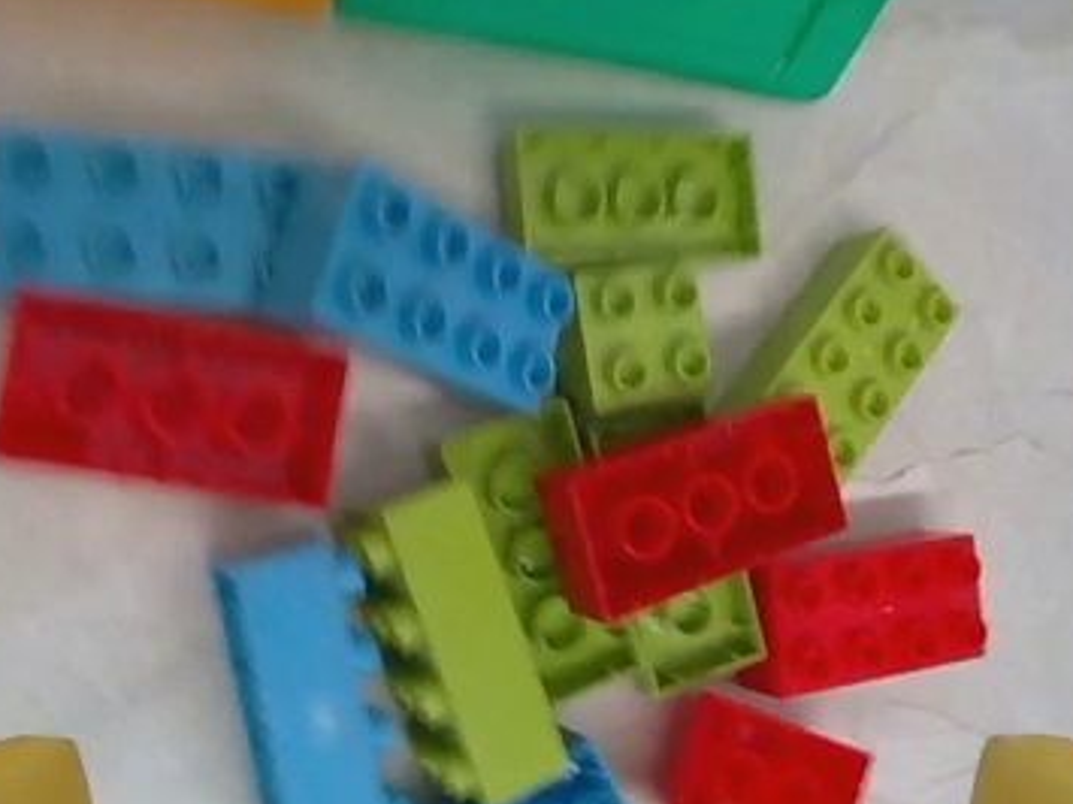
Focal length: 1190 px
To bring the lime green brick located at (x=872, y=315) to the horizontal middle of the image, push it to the left.
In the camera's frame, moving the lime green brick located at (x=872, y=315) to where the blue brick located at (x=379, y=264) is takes 11 centimetres to the left, 1 centimetre up and 7 centimetres back.
